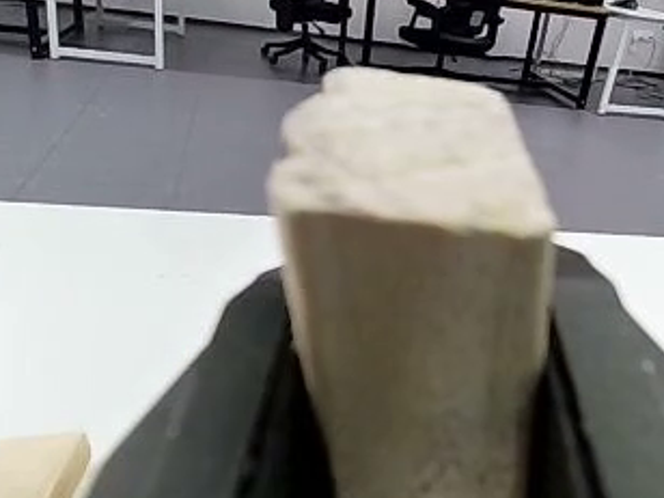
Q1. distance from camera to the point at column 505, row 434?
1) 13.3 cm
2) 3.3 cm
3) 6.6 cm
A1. 3)

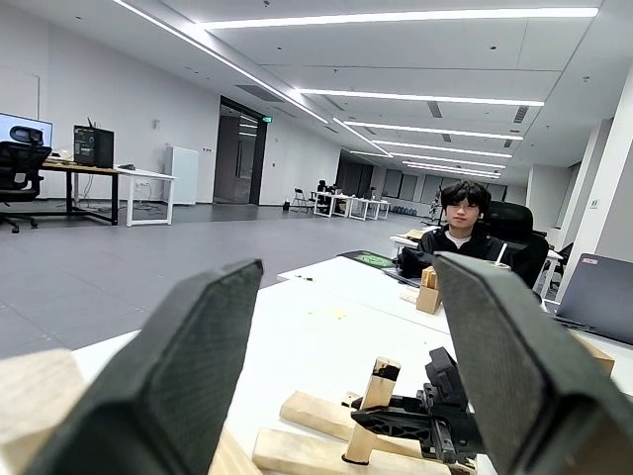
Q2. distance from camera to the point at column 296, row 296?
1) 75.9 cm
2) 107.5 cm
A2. 1)

